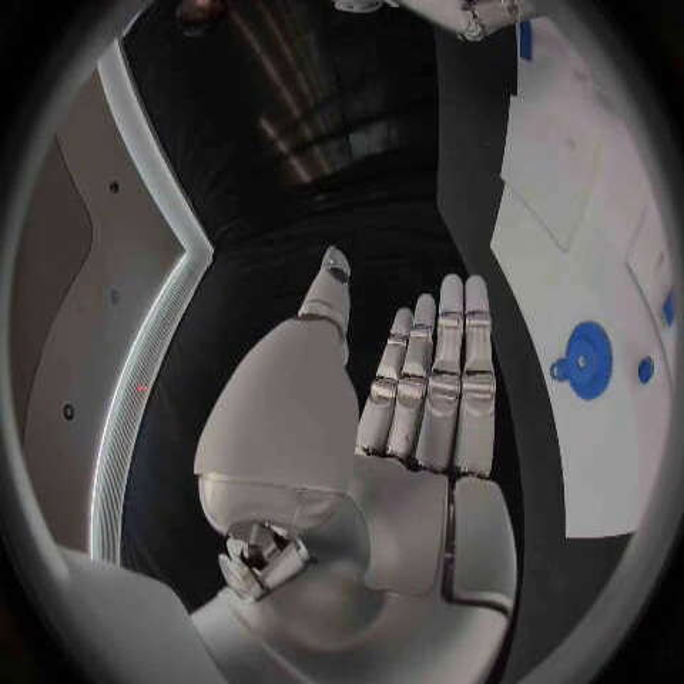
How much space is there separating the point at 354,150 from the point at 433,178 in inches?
19.38

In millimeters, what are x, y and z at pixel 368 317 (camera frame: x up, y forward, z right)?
(89, 803, 96)

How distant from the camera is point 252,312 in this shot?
1016 millimetres

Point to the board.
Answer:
(569, 187)

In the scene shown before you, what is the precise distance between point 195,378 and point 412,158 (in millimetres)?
1626

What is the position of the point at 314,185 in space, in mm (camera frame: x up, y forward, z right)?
(826, 1112, -202)

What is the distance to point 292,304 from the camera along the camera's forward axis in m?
0.953

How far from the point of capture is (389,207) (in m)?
1.100

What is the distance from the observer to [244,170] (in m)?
1.006

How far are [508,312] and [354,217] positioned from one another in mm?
1075

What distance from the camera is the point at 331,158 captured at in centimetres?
97.0

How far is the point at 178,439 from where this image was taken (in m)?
0.793

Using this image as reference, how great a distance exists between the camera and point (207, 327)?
1099 mm

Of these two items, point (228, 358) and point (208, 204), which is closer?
point (228, 358)

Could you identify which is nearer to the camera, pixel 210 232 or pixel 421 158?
pixel 421 158

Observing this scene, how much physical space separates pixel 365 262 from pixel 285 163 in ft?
2.457

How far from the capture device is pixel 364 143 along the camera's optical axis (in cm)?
88.2
